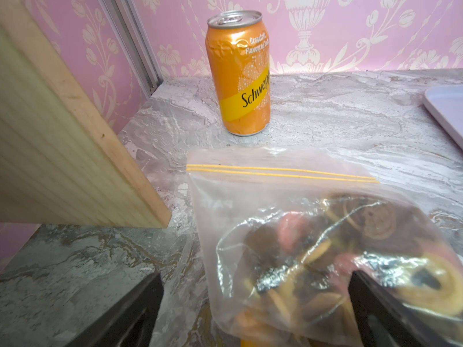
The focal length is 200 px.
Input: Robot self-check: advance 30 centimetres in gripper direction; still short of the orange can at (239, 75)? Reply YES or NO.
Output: NO.
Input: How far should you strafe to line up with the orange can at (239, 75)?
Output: Left 1.6 centimetres.
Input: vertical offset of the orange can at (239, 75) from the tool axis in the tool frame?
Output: Up 8.0 centimetres.
